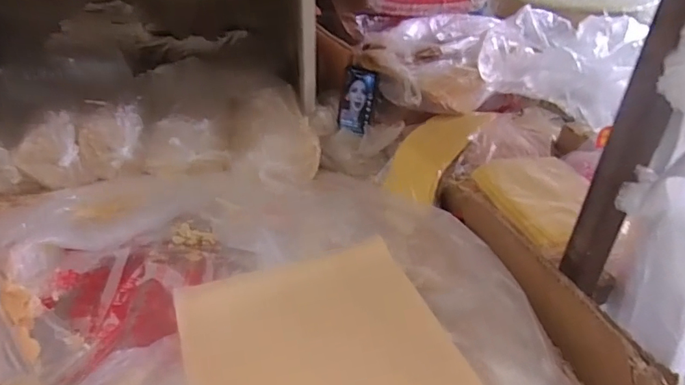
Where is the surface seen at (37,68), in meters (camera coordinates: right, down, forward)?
(-0.712, -0.289, 1.060)

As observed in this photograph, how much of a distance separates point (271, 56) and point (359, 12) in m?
0.251

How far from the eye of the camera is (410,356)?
0.631 metres

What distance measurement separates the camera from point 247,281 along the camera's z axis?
0.657m

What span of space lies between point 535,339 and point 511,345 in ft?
0.103

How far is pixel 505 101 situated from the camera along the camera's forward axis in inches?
41.11

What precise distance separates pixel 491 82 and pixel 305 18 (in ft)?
1.207

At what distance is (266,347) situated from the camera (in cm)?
62.1

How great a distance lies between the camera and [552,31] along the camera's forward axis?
103.4 centimetres

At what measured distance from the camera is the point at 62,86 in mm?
914

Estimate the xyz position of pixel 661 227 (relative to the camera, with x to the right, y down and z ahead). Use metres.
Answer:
(0.309, 0.034, 0.440)

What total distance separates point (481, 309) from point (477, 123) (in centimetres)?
39.6

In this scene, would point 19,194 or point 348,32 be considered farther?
point 348,32

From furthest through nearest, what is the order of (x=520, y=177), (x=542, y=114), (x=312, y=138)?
(x=542, y=114) > (x=312, y=138) > (x=520, y=177)

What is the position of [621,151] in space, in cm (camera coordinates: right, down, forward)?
(30.0, -4.4, 48.9)

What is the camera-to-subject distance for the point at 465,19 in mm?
1036

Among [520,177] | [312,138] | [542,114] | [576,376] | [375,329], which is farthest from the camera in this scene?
[542,114]

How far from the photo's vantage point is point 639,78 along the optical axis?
443 millimetres

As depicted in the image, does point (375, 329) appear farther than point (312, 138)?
No

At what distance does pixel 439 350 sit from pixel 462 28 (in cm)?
72.5

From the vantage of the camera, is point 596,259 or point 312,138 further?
point 312,138

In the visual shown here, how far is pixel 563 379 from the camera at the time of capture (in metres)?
0.558

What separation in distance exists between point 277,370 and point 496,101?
2.435 ft
